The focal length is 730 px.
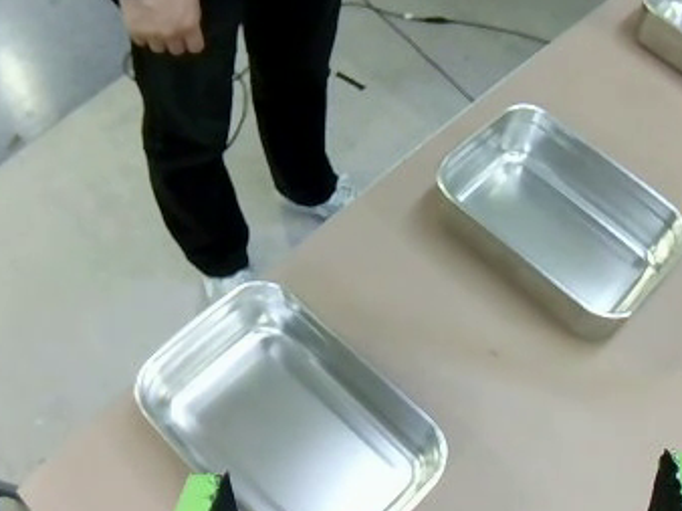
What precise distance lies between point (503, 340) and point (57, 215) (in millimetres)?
1419

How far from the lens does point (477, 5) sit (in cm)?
205.4

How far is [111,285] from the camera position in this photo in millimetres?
1596

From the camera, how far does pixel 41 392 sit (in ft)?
4.81

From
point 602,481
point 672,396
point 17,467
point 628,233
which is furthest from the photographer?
point 17,467

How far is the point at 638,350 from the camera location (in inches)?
20.95

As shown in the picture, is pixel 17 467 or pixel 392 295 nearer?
pixel 392 295

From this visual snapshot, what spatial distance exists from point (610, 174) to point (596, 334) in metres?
0.14

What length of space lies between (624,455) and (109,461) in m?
0.37

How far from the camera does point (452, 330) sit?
0.54m

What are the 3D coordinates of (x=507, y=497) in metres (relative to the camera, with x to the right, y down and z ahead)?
(0.113, 0.166, 0.474)

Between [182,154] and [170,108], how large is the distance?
124mm

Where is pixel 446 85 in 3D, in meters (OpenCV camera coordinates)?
(0.276, -0.450, 1.889)

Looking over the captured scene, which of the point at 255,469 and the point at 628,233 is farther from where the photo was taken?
the point at 628,233

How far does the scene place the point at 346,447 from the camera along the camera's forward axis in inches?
19.29

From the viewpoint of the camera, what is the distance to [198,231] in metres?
1.38

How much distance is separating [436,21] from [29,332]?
1367 mm

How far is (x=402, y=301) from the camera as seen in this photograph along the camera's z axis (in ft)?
1.81

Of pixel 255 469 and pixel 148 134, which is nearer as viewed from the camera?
pixel 255 469

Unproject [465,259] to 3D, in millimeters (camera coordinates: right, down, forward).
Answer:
(97, 3, 569)

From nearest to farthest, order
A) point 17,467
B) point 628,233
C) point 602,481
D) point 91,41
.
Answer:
point 602,481 → point 628,233 → point 17,467 → point 91,41

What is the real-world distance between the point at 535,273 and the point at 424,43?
1576 millimetres

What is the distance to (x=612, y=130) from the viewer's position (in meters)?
0.65
